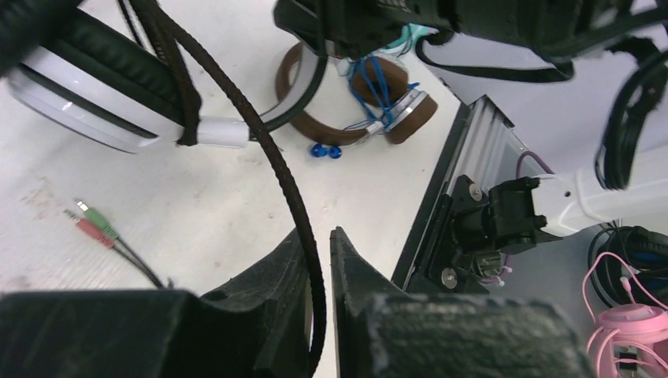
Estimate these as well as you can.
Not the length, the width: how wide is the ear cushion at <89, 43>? 23 millimeters.
